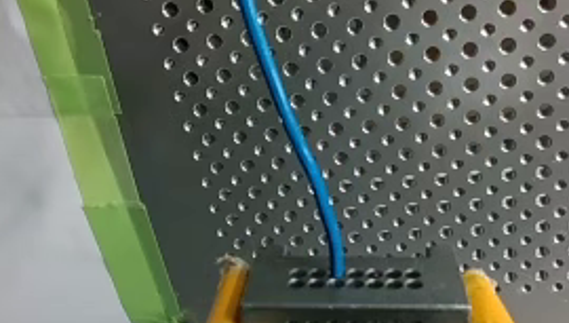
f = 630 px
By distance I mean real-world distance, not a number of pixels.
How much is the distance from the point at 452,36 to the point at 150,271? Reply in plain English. Approximately 26.6 cm.
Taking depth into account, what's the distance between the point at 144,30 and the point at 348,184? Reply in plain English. Around 15.1 cm.
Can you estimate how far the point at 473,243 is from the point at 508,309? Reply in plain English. Just about 6.2 cm.
